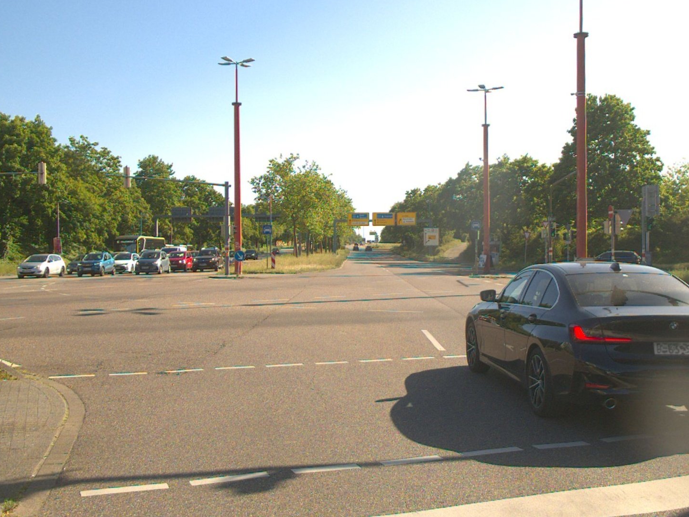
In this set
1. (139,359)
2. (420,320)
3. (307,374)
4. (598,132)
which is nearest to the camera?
(307,374)

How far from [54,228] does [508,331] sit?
250 feet

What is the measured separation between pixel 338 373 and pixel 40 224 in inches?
2686

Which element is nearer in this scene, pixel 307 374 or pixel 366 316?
pixel 307 374

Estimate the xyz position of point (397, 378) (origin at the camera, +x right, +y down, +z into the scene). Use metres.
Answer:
(0.66, 1.43, 9.68)

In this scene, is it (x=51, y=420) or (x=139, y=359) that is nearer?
(x=51, y=420)

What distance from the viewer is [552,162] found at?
7417cm

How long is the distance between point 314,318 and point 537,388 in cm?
938

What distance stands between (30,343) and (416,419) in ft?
27.1

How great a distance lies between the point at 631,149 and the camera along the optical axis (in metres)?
63.9

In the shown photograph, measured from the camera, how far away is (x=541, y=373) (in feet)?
24.9

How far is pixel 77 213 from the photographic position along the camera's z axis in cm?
7506

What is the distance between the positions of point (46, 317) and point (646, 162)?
60.1m

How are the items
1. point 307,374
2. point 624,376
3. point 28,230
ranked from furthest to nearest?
point 28,230 > point 307,374 > point 624,376

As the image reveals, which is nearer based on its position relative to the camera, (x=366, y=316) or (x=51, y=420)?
(x=51, y=420)

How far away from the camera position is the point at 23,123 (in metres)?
65.9

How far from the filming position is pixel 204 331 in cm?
1501

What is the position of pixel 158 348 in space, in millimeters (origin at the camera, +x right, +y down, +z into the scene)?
(-2981, 1377, 12408)

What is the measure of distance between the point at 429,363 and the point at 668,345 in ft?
16.5

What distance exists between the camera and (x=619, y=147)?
2483 inches

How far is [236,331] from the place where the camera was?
14.9 metres

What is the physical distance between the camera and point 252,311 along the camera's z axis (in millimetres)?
19527

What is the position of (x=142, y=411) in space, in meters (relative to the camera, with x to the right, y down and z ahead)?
(-1.99, 1.44, 7.68)
